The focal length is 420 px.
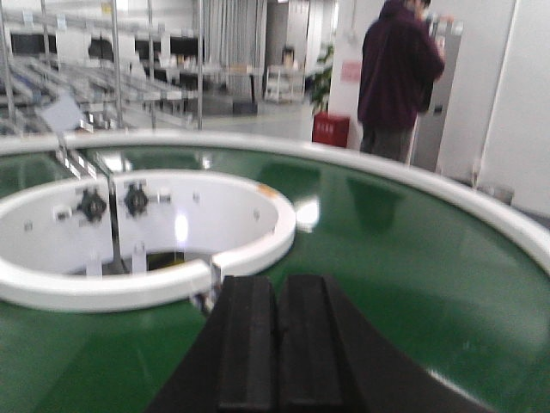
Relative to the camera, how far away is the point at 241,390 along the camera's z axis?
0.079 metres

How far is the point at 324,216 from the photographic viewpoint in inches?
40.95

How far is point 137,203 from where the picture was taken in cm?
111.2

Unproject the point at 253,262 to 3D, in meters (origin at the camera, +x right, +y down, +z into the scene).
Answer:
(-0.035, 0.123, 0.739)

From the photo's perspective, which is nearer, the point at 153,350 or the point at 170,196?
the point at 153,350

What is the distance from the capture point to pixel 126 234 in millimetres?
1146

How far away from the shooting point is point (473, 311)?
69.1 cm

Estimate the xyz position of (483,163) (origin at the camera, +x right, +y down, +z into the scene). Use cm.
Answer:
(153.7, -20.7, 313.4)

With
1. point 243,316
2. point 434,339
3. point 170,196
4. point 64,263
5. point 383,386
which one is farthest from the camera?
point 170,196

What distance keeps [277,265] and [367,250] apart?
20.3 centimetres

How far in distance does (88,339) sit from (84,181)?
1.891 ft

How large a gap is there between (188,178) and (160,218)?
134 millimetres

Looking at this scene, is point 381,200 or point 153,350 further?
point 381,200

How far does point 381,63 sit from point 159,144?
1451 mm

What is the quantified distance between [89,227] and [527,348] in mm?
952

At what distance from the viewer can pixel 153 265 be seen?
48.09 inches

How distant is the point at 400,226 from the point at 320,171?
458mm

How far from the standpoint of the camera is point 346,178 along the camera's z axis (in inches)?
52.94

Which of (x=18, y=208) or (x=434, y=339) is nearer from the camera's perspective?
(x=434, y=339)

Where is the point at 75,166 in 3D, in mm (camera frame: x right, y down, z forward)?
(-606, -79, 1314)

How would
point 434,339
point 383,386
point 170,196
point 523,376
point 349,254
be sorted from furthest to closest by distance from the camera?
point 170,196
point 349,254
point 434,339
point 523,376
point 383,386

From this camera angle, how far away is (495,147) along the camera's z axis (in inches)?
120.53

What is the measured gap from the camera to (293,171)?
1.395 meters
